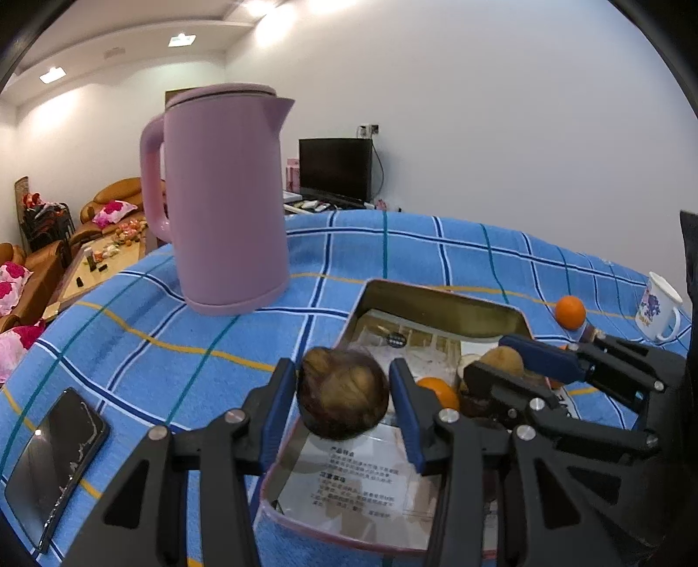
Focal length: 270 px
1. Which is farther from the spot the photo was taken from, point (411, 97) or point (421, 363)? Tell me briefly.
Point (411, 97), I'd say.
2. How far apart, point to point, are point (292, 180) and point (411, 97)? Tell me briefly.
Somewhere around 1314 millimeters.
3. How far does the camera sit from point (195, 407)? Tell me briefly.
Roughly 158 millimeters from the viewpoint.
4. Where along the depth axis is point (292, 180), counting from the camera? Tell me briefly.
Approximately 2214 millimeters.
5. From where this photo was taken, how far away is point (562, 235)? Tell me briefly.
Depth: 954 millimeters.
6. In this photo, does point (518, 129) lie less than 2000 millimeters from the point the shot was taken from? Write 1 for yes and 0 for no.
1
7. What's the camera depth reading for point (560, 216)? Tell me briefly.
Roughly 931 millimeters from the viewpoint.
